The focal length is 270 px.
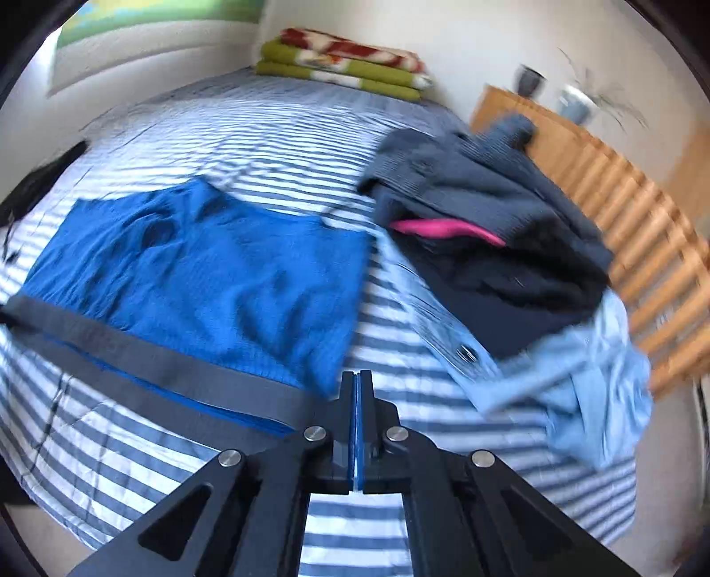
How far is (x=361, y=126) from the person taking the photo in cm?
59.9

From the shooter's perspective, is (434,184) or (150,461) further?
(434,184)

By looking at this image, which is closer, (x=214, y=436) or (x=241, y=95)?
(x=214, y=436)

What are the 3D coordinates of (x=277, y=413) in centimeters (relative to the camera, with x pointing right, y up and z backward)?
(-5.3, -7.4, -16.7)

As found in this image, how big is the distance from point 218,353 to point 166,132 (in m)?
0.597

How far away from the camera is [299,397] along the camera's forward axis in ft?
0.581

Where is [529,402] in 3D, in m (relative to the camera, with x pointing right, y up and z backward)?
(0.174, -0.099, -0.217)

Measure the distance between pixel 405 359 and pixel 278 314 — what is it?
116 millimetres

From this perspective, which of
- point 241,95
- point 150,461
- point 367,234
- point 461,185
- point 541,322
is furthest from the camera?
point 241,95

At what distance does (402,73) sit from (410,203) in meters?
1.367

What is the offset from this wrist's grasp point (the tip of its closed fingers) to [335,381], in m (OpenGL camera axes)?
(-0.017, -0.024, -0.073)

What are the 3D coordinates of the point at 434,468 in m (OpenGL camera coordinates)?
(0.020, -0.042, -0.058)

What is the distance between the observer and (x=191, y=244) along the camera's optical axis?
24.5 centimetres

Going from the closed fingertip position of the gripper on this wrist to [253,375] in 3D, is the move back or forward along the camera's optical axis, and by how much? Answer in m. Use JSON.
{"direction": "forward", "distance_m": 0.054}

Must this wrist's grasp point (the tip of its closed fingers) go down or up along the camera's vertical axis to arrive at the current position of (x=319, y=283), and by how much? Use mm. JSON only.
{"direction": "up", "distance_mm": 56}

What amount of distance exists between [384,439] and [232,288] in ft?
0.667

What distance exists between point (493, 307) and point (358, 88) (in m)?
1.416

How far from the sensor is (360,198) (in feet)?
1.203

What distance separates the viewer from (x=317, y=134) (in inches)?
19.56

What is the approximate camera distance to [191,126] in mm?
452

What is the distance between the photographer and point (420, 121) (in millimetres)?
874

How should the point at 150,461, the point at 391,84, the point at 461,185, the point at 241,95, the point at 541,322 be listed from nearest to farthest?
the point at 150,461
the point at 541,322
the point at 461,185
the point at 241,95
the point at 391,84

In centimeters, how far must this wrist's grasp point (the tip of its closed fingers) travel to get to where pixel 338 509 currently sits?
10.6

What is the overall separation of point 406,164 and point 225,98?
0.868m

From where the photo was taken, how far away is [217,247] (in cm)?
25.0

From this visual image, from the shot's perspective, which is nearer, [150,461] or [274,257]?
[150,461]

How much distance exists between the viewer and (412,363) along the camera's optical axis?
0.745 ft
